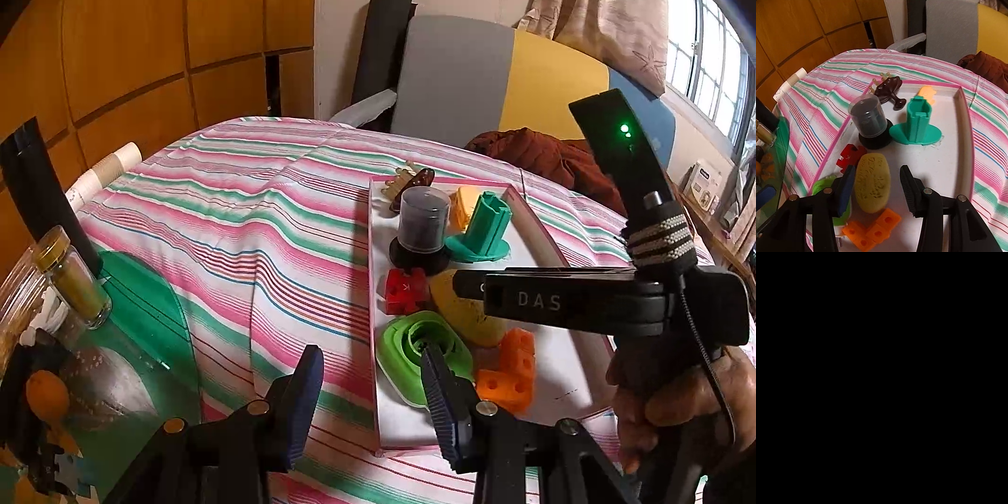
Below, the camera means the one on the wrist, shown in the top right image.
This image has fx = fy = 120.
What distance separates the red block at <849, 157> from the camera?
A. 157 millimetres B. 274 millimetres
A
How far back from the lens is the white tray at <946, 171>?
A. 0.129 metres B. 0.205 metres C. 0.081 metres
A
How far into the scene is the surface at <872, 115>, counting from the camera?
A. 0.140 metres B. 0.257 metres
A
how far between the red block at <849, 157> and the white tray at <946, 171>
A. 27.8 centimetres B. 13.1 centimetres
B
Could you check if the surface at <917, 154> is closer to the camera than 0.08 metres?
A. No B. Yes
A
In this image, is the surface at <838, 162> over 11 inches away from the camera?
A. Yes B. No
B
